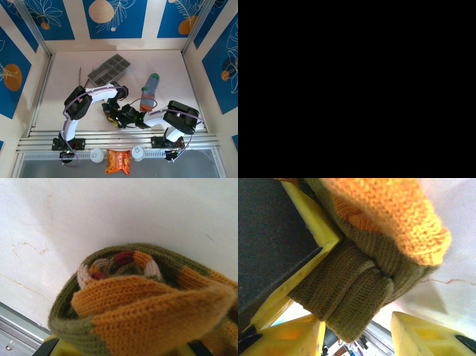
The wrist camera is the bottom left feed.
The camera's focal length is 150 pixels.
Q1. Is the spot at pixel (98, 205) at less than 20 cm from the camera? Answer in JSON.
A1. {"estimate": true}

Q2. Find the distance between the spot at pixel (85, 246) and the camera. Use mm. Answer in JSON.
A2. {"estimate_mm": 85}

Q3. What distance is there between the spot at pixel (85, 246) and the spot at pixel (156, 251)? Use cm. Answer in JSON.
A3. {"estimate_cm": 4.1}

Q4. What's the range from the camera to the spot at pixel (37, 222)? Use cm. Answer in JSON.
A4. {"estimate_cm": 8.8}

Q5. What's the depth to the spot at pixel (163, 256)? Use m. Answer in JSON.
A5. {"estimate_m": 0.066}

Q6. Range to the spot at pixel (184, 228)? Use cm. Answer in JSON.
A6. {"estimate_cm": 6.2}

